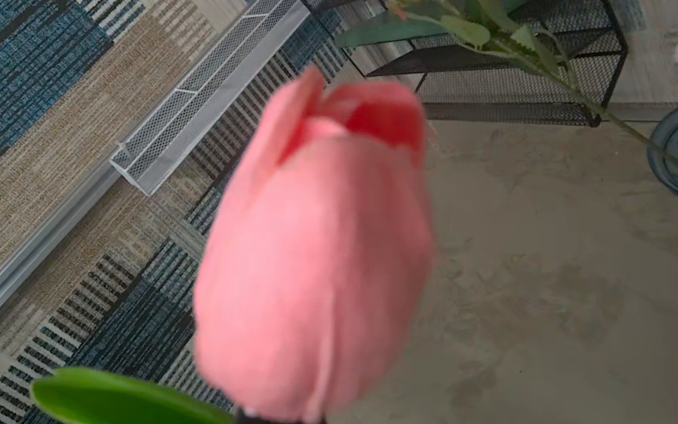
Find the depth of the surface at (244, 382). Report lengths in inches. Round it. around 3 in
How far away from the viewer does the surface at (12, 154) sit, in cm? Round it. around 53 cm
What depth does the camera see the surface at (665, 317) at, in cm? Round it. around 51 cm
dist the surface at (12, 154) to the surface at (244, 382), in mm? around 624 mm
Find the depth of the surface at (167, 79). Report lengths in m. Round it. around 0.64 m
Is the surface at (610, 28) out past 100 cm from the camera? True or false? false
